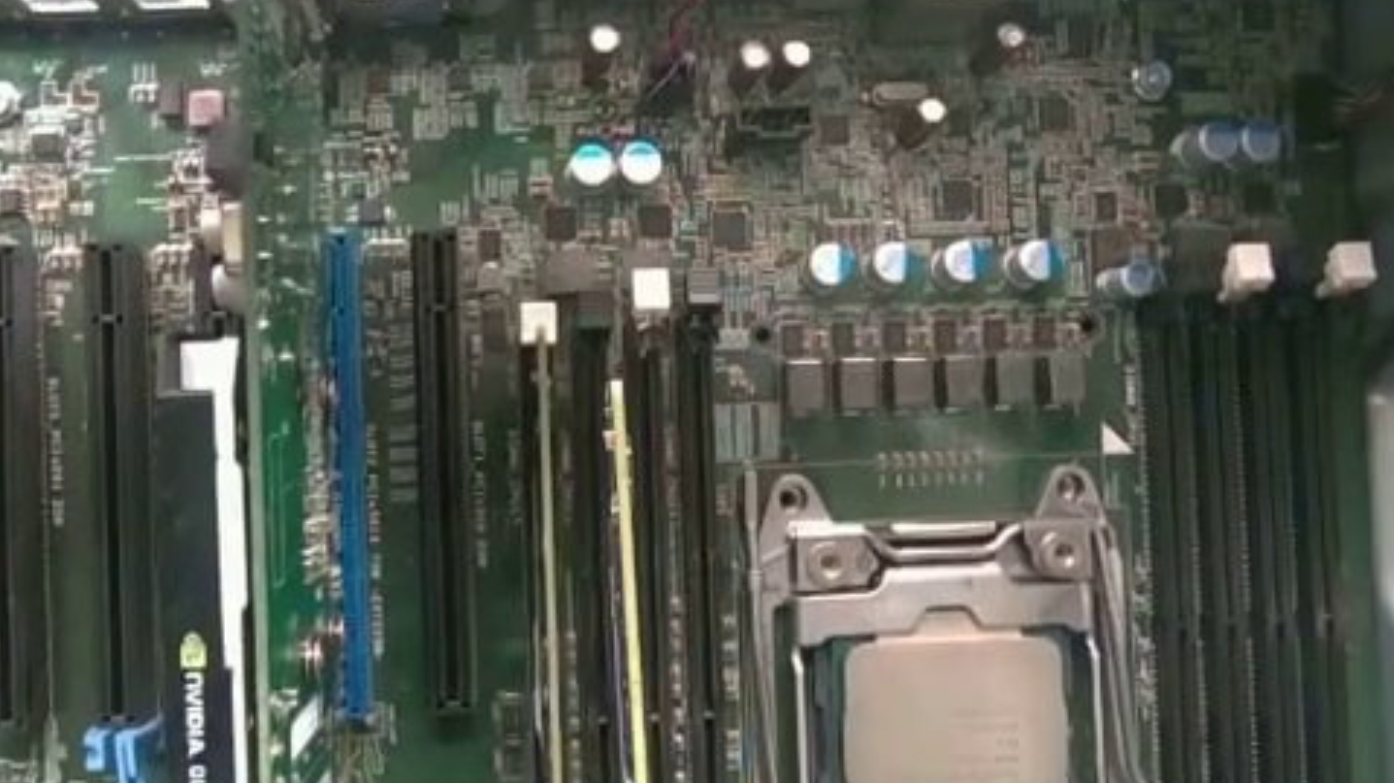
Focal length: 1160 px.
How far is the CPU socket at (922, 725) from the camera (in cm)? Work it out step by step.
Physical size ≈ 7.5 cm
Opposite edges: (758, 732), (1139, 716)
Size in the image = √((1139 − 758)² + (732 − 716)²) = 381 px
Depth = focal length × physical size / size in the image = 1160 × 7.5 / 381 = 22.8 cm
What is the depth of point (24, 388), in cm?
21.5
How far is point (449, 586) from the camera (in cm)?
21.4
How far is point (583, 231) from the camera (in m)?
0.226
